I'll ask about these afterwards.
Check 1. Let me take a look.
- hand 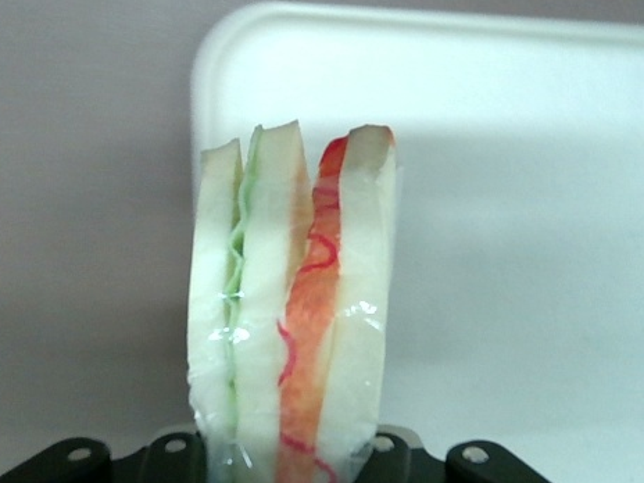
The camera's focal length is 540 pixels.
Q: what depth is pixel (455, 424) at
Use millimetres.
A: around 278 millimetres
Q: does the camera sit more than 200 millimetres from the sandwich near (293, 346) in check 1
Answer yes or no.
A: no
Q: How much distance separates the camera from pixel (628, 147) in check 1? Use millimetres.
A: around 236 millimetres
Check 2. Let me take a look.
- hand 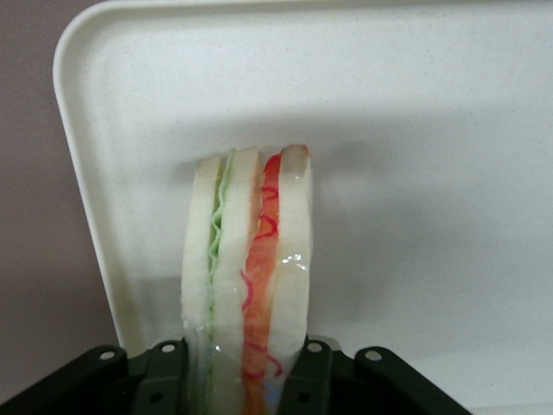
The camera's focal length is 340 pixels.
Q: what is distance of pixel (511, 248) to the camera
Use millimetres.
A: around 191 millimetres
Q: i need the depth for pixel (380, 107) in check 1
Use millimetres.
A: around 229 millimetres
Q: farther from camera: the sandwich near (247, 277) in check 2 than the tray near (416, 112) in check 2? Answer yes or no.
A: no
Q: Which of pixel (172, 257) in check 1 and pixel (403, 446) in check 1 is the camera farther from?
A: pixel (172, 257) in check 1
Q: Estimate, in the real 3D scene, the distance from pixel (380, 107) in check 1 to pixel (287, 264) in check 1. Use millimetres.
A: around 130 millimetres
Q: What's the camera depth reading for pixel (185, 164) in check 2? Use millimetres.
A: around 166 millimetres
